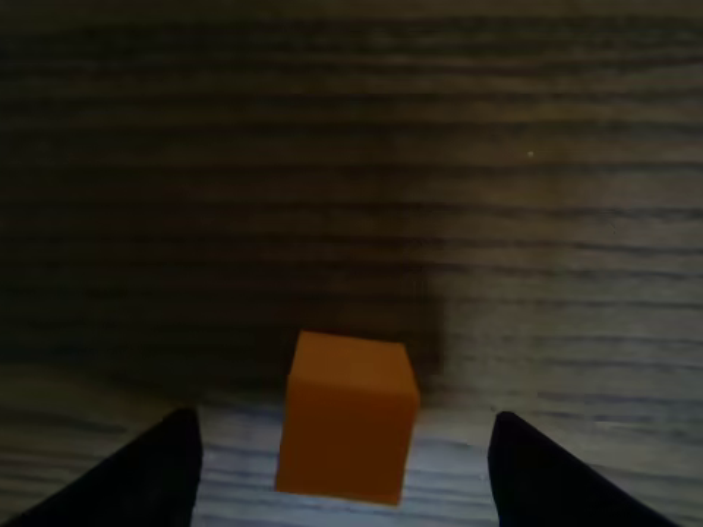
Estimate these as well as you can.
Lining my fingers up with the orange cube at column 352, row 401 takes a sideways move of 2 mm right.
